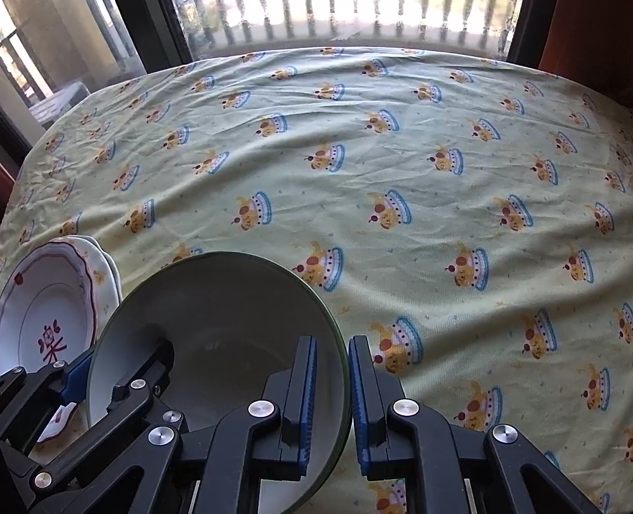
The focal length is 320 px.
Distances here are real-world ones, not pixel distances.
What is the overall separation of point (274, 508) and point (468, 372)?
163 millimetres

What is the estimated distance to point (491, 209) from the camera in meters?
0.256

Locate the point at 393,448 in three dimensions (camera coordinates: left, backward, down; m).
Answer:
(-0.018, -0.065, 0.045)

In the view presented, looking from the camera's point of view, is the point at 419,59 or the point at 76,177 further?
the point at 419,59

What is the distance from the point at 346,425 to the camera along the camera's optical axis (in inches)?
3.91

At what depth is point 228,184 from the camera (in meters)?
0.294

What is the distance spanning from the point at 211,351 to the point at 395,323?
130 mm

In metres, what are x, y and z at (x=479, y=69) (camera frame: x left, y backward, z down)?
(-0.231, -0.363, -0.274)

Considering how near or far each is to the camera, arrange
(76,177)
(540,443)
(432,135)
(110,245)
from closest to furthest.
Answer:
(540,443) → (110,245) → (432,135) → (76,177)

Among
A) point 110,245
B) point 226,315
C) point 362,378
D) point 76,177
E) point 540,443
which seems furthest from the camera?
point 76,177

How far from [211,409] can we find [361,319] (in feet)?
0.402

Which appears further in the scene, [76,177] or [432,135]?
[76,177]

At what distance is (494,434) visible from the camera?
6.1 cm

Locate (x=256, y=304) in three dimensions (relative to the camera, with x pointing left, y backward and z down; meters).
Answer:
(0.026, -0.138, 0.020)

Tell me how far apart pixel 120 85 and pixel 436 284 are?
1.959ft

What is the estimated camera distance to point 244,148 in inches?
12.29

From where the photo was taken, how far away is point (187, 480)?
2.43 inches

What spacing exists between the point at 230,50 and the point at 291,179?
53.8cm

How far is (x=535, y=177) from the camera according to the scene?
0.270 metres

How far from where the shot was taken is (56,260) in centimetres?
22.2

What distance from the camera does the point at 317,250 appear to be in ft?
0.833

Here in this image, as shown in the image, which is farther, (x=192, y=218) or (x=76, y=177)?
(x=76, y=177)

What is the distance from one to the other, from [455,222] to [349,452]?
19.8cm
